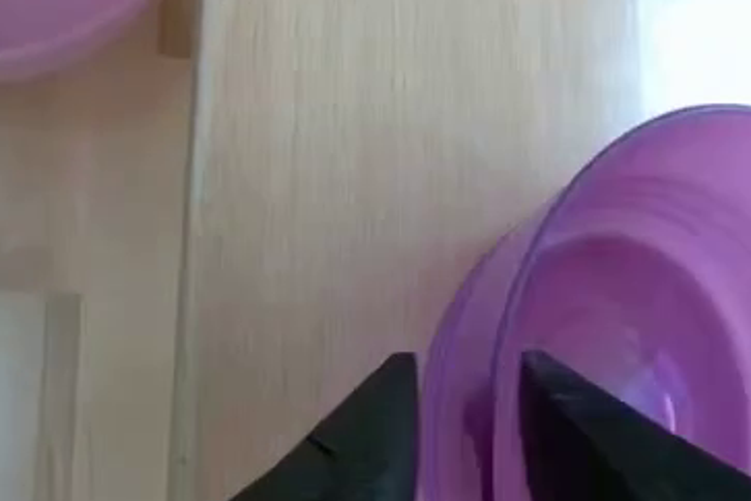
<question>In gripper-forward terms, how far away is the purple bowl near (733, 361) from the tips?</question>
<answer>3 cm.</answer>
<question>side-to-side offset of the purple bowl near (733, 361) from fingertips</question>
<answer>6 cm to the right.</answer>
